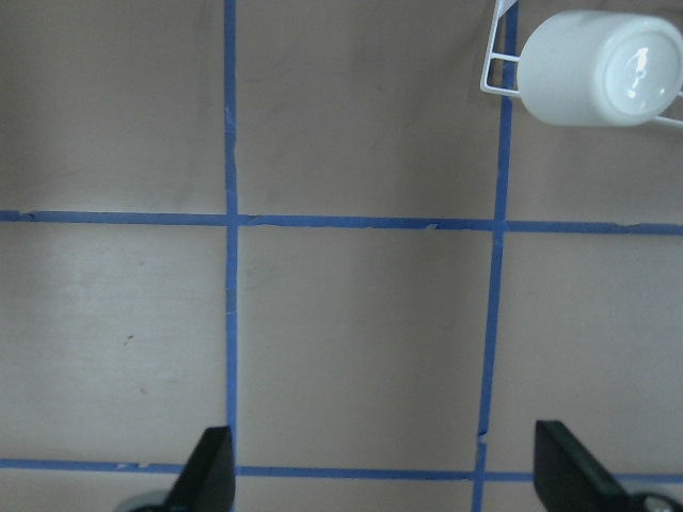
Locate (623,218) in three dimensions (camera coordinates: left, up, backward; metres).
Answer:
(-0.251, 0.035, -0.441)

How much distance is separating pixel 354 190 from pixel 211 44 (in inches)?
6.76

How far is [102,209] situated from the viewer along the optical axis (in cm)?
43.9

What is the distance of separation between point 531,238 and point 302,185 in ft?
0.69

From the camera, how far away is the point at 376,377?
467 millimetres

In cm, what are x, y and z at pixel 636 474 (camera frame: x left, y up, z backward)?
(-28.9, -21.3, -48.4)

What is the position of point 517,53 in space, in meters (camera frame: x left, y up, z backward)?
(-0.147, 0.172, -0.417)

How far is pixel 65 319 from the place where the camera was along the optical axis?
0.46 meters

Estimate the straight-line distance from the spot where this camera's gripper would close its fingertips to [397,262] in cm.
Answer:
29.6

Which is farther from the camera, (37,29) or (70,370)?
(70,370)

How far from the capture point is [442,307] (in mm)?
456

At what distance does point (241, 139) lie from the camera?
16.90 inches

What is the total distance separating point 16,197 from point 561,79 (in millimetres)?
447

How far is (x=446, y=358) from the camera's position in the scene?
465 mm

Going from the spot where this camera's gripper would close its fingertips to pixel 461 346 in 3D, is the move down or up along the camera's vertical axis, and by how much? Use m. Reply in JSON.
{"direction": "down", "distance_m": 0.025}

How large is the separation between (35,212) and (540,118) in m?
0.43

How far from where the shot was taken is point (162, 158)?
0.43m

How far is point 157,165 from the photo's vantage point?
0.43 metres

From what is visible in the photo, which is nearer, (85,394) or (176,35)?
(176,35)

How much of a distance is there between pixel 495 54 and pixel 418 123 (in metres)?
0.08

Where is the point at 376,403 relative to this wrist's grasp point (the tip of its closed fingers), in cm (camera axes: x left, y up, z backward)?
(-1.9, -8.1, -31.1)

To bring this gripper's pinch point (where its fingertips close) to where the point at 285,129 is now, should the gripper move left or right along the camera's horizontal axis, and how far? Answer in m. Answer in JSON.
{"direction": "left", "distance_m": 0.062}

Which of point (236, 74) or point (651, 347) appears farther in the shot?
point (651, 347)

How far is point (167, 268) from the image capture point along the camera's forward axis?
448 millimetres

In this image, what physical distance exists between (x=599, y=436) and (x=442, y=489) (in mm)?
160
